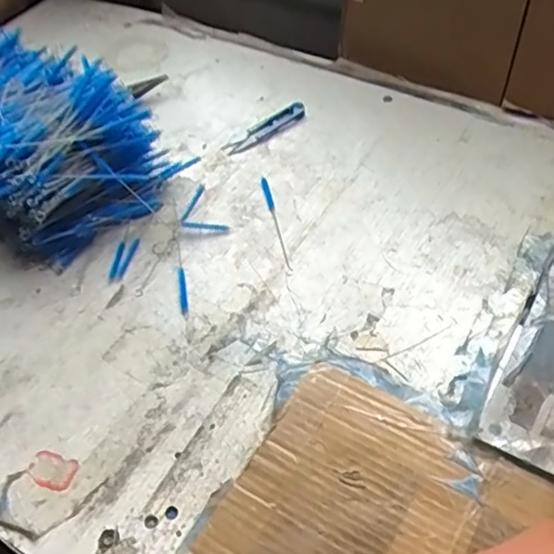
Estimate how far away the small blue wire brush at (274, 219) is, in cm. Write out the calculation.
Edge pixels: (262, 176), (291, 271)
Actual size across the line of sight ≈ 9.4 cm
Apparent size = sqrt((291 - 262)^2 + (271 - 176)^2) = 99 px
Focal length ≈ 590 px
Depth = focal length * actual size / apparent size = 590 * 9.4 / 99 = 56.0 cm
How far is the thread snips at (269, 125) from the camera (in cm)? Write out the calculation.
Edge pixels: (226, 152), (304, 106)
Actual size across the line of sight ≈ 9.9 cm
Apparent size = sqrt((304 - 226)^2 + (152 - 106)^2) = 91 px
Depth = focal length * actual size / apparent size = 590 * 9.9 / 91 = 64.2 cm
